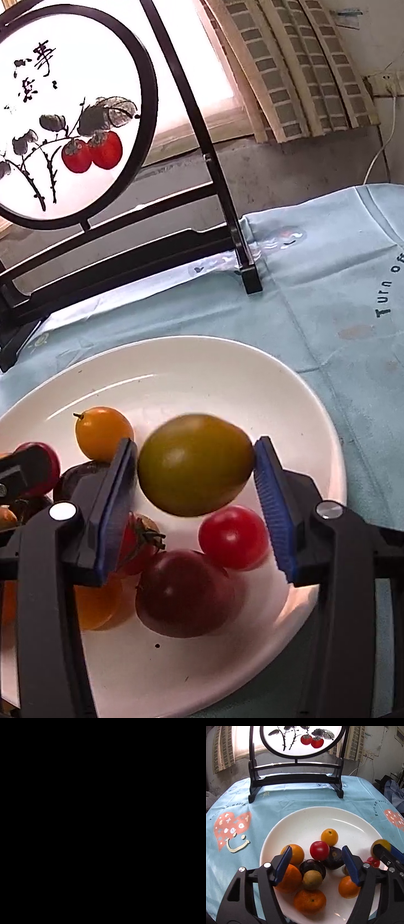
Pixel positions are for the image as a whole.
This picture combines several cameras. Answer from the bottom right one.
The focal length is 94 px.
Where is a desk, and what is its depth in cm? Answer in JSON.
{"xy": [301, 797], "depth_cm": 30.3}
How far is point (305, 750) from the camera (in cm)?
25.3
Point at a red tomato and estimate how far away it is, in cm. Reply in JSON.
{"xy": [319, 850], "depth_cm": 13.2}
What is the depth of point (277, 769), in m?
0.789
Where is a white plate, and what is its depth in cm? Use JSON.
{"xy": [347, 817], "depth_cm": 23.1}
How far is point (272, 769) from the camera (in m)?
0.769
